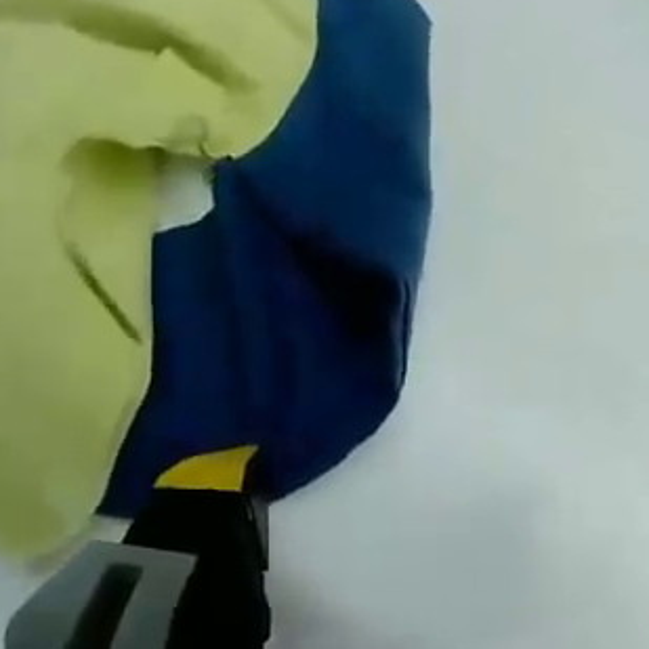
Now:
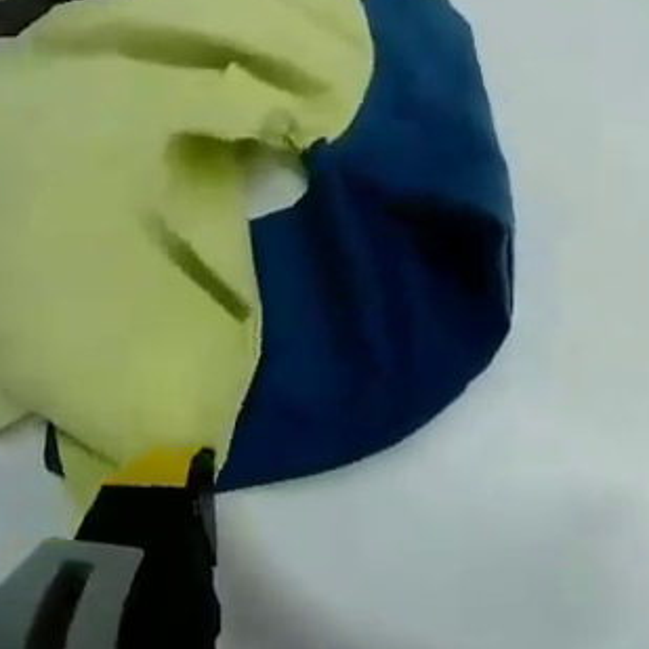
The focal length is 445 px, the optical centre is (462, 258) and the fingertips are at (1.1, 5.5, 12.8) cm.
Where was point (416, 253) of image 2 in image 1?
[315, 292]
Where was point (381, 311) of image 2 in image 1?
[269, 356]
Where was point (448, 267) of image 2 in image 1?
[337, 317]
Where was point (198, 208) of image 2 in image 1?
[106, 215]
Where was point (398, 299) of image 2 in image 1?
[288, 343]
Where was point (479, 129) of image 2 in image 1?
[409, 151]
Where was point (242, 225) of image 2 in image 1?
[146, 239]
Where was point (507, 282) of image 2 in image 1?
[400, 342]
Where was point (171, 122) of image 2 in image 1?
[88, 115]
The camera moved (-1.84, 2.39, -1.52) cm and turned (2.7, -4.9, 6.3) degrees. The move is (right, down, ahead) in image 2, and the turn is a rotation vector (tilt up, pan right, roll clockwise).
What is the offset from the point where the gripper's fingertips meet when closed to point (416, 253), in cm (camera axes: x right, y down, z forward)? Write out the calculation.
Match in image 1: (315, 292)
Lens distortion: small
Without the rotation = (315, 292) rotated by (-2.7, 4.9, -6.3) degrees = (361, 326)
Shift in y = 326 - 253 = 73 px
Pixels from centre = 326 - 258 = 68 px
Depth = (focal length · move down - pixels from centre · move ahead) / shift = (445 · 2.39 - 68 · (-1.52)) / 73 = (1063.55 - (-103.36)) / 73 = 1166.91 / 73 = 16.0 cm
Right of the camera = (x - centre x) · depth / focal length = (416 - 462) · 16.0 / 445 = -1.7 cm
Down from the camera = (y - centre y) · depth / focal length = (253 - 258) · 16.0 / 445 = -0.2 cm
From the fingertips = (right, down, depth) - fingertips = (-1.7, -0.2, 16.0) - (1.1, 5.5, 12.8) = (-2.8, -5.7, 3.2) cm
Would closing now pinch that exact spot? no
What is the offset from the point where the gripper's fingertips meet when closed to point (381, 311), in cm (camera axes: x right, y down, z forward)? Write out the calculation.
Match in image 1: (269, 356)
Lens distortion: too large to triangulate
Depth ≈ 14.0 cm
Right of the camera = (x - centre x) · depth / focal length = (381 - 462) · 14.0 / 445 = -2.5 cm
Down from the camera = (y - centre y) · depth / focal length = (311 - 258) · 14.0 / 445 = 1.7 cm
From the fingertips = (right, down, depth) - fingertips = (-2.5, 1.7, 14.0) - (1.1, 5.5, 12.8) = (-3.6, -3.8, 1.2) cm
Would closing now pinch that exact spot? no
